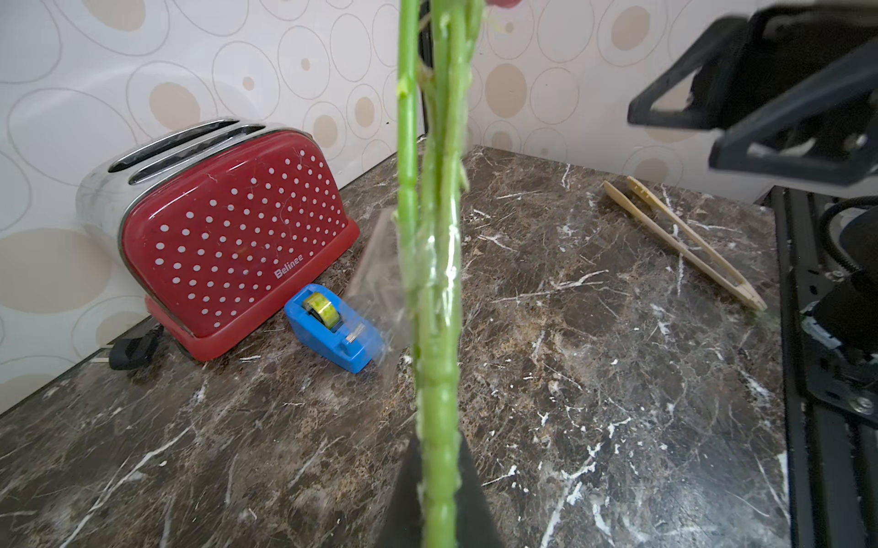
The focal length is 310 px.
1. Estimate the actual length of the blue tape dispenser.
A: 63 mm B: 235 mm C: 456 mm D: 121 mm
D
2. Need depth of the red polka-dot toaster from the camera.
A: 601 mm B: 324 mm
B
3. If I'm looking through this camera, how far away is the blue tape dispenser?
A: 242 mm B: 364 mm
B
